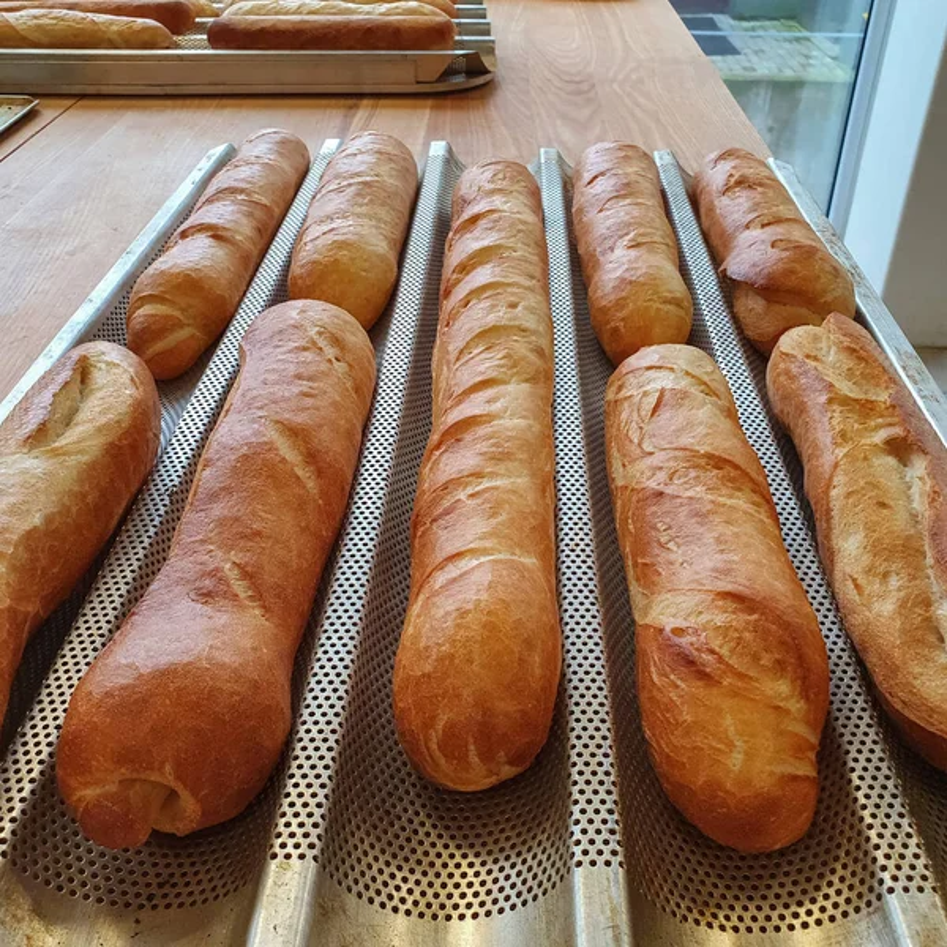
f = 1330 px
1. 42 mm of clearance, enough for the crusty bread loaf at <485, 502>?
no
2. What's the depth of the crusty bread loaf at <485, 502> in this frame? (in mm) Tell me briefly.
703 mm, roughly.
